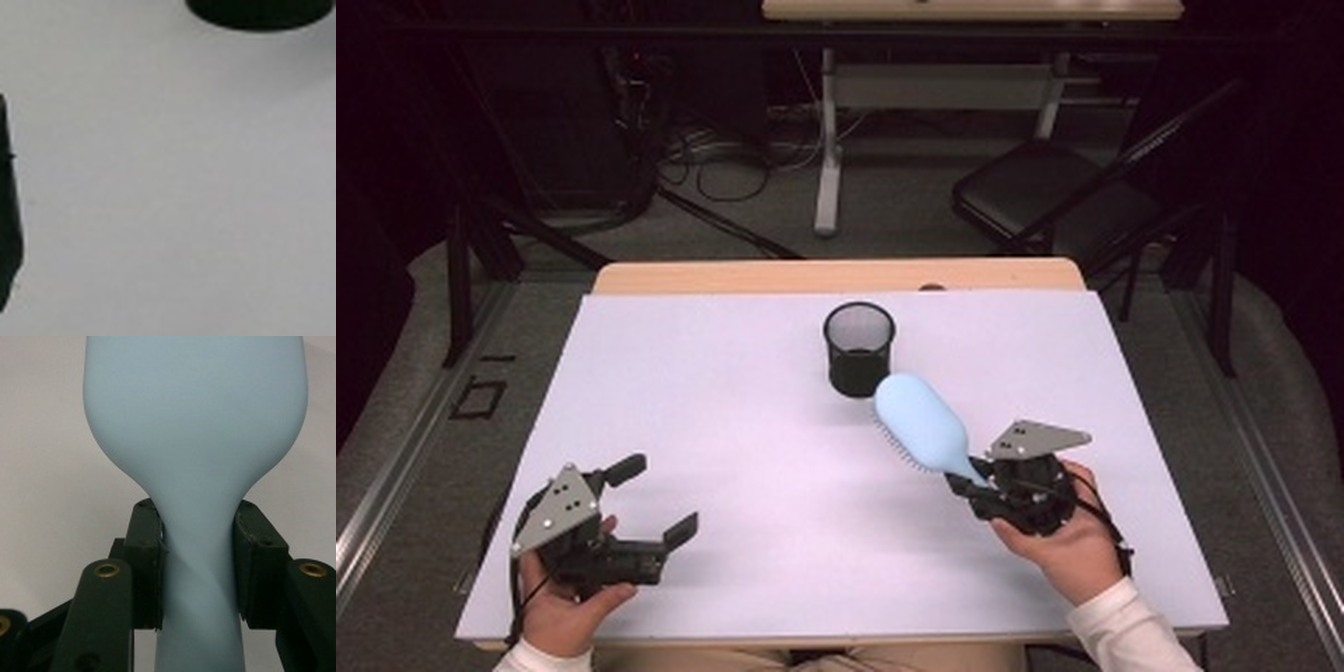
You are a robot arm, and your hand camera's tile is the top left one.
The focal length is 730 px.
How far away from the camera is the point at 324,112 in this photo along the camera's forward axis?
31.1cm

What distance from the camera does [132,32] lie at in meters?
0.38

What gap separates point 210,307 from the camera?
233mm

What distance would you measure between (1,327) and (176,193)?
7.7cm

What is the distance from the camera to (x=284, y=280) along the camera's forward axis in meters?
0.24

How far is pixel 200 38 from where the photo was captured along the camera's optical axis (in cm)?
36.9

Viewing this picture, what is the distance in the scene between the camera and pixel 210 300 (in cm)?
23.6

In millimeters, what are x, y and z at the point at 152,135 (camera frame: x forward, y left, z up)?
(307, 5, 13)

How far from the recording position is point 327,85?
32.8 cm

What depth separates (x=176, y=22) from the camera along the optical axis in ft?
1.26

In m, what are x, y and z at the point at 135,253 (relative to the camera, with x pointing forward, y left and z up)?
(0.255, 0.009, -0.029)

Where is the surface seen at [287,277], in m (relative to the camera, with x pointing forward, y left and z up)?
(0.240, -0.040, -0.036)

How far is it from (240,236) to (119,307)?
48mm

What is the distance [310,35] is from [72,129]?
0.13m

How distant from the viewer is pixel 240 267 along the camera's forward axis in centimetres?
24.6

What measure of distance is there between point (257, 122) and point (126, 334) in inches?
4.59
